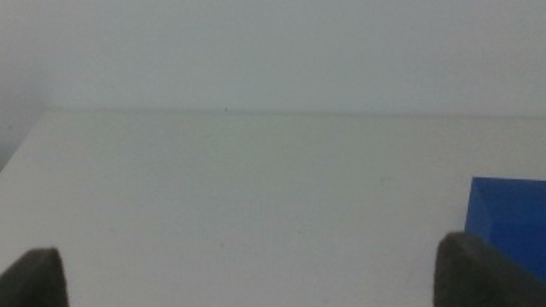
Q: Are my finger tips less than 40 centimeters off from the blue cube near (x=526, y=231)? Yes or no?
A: Yes.
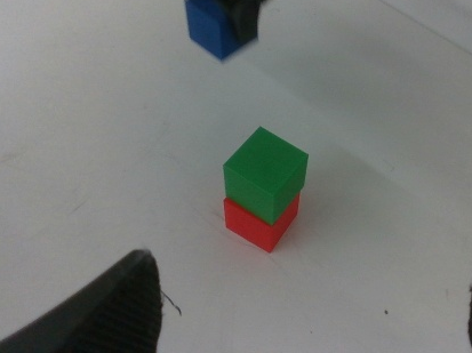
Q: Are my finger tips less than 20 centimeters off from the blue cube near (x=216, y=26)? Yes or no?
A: No.
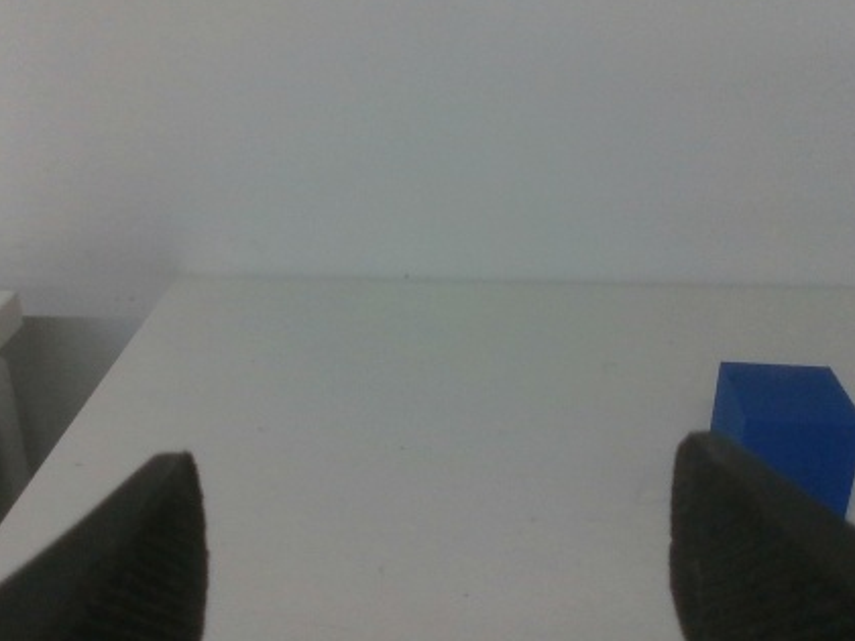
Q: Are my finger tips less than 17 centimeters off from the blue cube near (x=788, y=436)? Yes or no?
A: No.
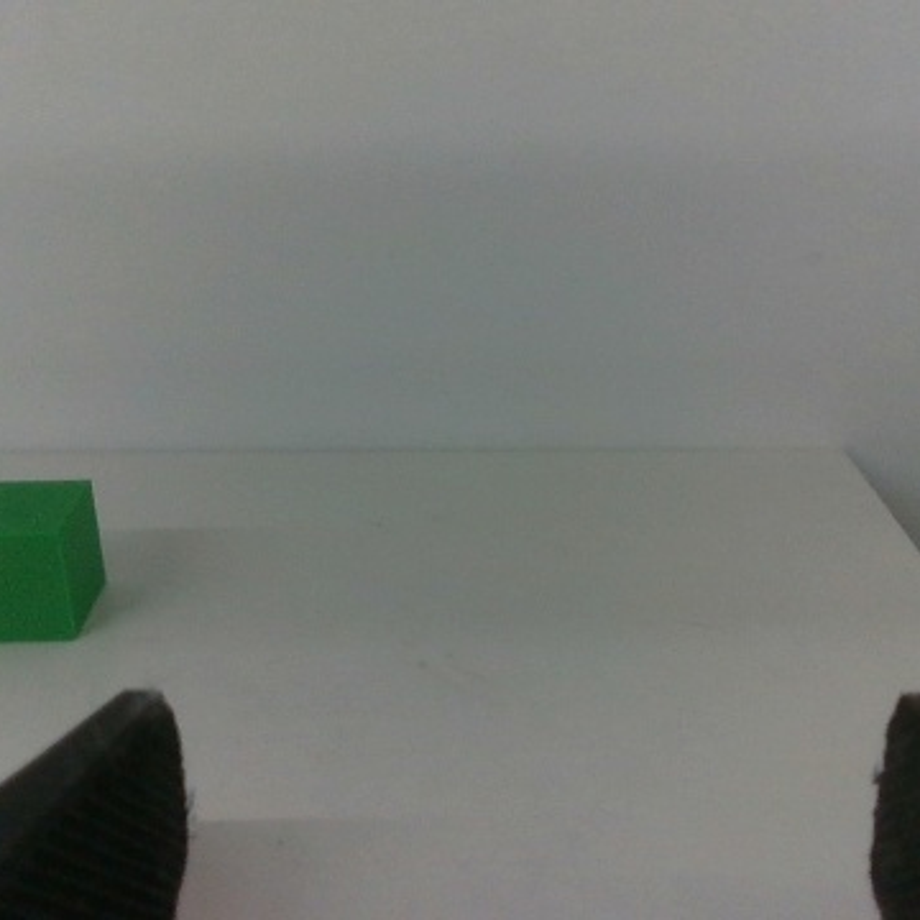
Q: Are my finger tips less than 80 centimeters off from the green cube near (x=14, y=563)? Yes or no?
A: Yes.
